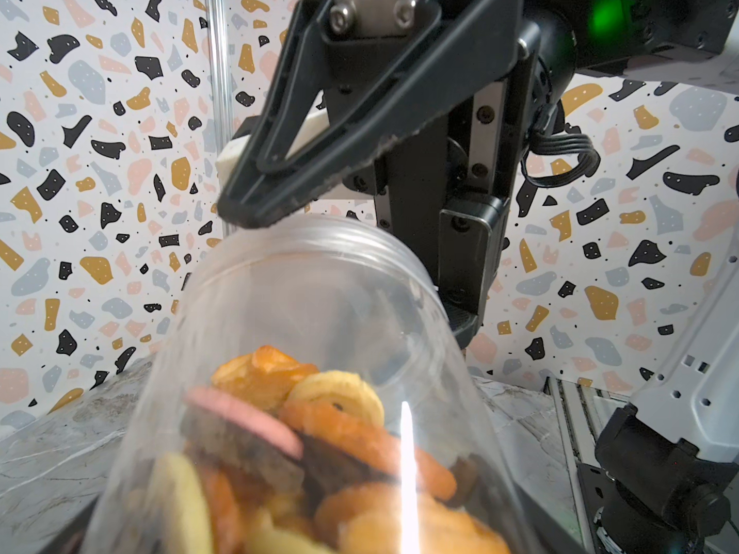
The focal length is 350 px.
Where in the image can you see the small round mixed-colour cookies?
[308,438]

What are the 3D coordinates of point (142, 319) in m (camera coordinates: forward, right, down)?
(0.638, -0.460, 0.080)

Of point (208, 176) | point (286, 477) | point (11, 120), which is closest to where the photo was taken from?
point (286, 477)

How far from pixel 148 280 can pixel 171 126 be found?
0.293 meters

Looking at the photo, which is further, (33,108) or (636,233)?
(636,233)

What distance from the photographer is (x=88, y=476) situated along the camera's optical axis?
386 millimetres

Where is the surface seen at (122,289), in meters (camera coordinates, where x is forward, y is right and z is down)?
(0.588, -0.465, 0.022)

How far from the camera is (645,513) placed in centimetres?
39.0

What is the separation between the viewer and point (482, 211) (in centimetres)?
14.0

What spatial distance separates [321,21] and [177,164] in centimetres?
70.1

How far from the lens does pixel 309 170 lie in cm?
7.2

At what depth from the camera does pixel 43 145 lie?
1.446 ft

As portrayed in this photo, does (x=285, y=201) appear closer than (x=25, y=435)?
Yes

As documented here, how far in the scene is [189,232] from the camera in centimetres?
71.6

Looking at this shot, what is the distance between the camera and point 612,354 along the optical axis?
0.671m

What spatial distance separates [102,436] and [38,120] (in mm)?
437

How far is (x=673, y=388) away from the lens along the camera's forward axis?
1.172 feet

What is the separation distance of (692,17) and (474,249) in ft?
0.430
